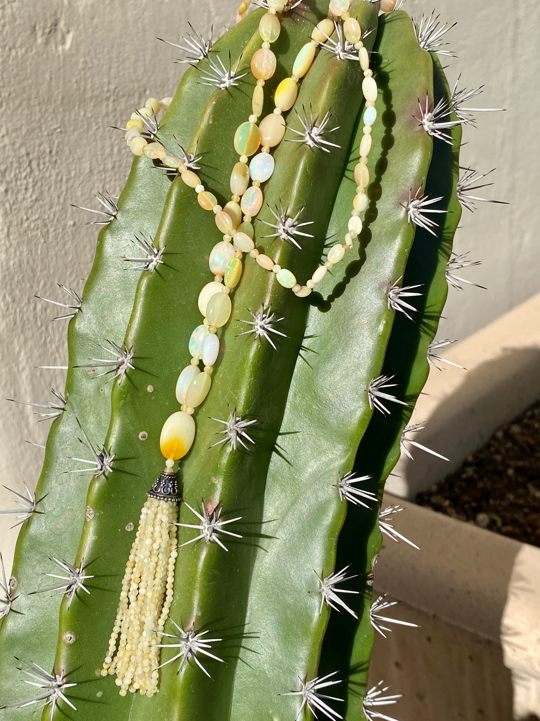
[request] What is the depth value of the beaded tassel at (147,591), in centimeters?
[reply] 30.9 cm
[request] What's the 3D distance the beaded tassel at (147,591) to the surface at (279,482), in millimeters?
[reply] 60 mm
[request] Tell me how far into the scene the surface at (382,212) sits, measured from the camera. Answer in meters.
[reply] 0.314 m
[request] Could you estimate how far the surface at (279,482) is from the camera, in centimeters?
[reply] 31.7 cm
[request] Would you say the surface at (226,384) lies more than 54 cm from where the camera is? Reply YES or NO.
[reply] NO
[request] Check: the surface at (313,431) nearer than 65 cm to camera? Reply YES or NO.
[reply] YES
